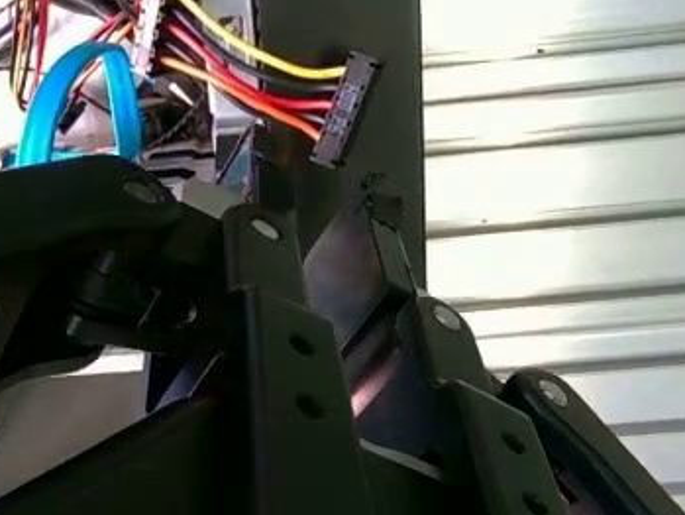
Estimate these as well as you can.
In this picture, how far from the camera is the spot at pixel (24, 287)? 3.6 inches.
In this picture, how far from the camera is the spot at pixel (407, 93)? 7.1 inches.
In this picture, how far from the camera is the spot at pixel (303, 95)? 6.8 inches.
